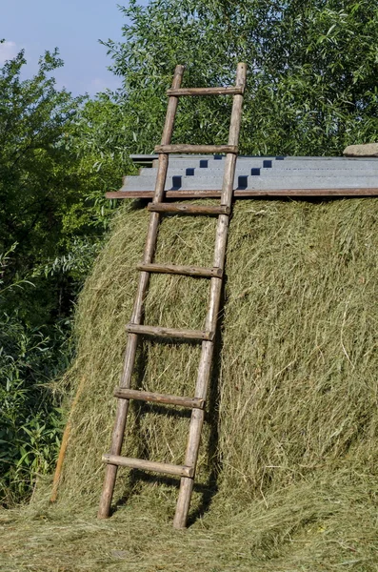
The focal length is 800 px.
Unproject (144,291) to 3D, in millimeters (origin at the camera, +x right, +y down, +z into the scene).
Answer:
(-388, 45, 6930)

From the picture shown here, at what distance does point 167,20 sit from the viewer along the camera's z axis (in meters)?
14.4

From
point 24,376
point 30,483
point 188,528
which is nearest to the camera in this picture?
point 188,528

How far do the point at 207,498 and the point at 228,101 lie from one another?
9.27 m

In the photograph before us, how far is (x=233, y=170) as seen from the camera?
7.04 meters

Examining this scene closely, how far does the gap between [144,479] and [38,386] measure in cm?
242

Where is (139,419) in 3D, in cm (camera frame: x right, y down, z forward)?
(-43, 116, 693)

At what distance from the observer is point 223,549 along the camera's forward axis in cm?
586

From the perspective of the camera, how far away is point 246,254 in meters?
6.89

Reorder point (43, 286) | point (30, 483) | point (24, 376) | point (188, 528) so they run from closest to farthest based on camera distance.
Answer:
point (188, 528) → point (30, 483) → point (24, 376) → point (43, 286)

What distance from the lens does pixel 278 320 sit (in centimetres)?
664

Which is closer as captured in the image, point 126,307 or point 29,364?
point 126,307

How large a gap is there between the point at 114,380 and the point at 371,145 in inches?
144

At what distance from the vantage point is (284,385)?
21.4 feet

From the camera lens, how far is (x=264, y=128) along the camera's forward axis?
45.1 feet

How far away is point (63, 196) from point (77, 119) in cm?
212

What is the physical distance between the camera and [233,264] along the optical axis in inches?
270

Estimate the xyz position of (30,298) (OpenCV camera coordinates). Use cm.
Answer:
(-296, 24, 1500)

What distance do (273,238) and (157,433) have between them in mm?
1948

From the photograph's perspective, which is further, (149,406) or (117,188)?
(117,188)

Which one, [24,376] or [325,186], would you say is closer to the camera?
[325,186]

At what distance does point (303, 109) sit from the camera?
543 inches

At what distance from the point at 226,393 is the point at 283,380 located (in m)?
0.50
